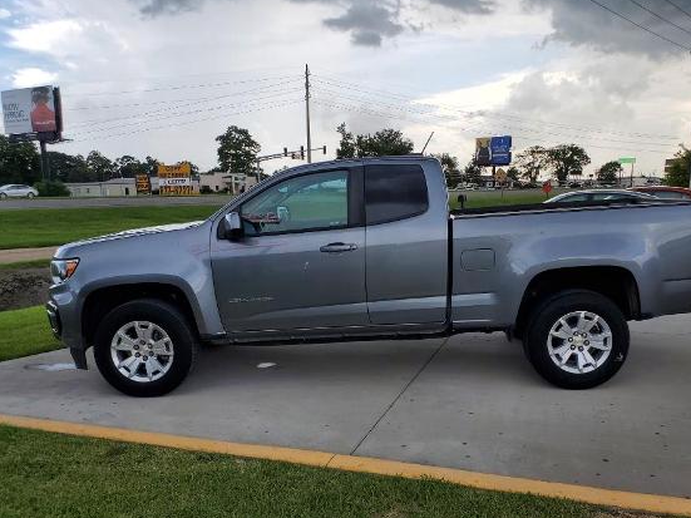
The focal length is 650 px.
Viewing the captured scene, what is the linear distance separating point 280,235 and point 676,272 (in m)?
3.14

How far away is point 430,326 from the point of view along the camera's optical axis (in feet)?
17.1

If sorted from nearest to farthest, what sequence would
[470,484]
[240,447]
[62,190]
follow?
1. [470,484]
2. [240,447]
3. [62,190]

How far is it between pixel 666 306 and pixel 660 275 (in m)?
0.27

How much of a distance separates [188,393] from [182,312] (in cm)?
68

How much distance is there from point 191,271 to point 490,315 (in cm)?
243

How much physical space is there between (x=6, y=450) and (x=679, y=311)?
195 inches

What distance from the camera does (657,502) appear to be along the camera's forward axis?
127 inches

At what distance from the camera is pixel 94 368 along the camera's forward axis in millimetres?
6211

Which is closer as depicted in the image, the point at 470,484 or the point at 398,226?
the point at 470,484

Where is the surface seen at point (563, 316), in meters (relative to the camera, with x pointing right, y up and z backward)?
(1.72, -0.46, -5.05)

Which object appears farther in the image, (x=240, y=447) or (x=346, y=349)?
(x=346, y=349)

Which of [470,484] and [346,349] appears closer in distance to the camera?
[470,484]

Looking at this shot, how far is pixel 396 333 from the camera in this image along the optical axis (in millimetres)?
5238

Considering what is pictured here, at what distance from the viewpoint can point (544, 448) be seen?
4.01m

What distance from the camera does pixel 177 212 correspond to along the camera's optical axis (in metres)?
35.4

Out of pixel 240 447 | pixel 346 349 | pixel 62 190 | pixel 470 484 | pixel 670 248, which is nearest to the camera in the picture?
pixel 470 484

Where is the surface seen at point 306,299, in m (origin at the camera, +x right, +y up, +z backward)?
(-0.31, -0.32, -5.19)

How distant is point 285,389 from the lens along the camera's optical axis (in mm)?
5405

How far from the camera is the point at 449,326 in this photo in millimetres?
5218

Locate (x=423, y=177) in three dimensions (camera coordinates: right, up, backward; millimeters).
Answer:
(645, 675, -5353)

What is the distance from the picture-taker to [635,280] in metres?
5.00

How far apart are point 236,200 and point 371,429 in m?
2.15
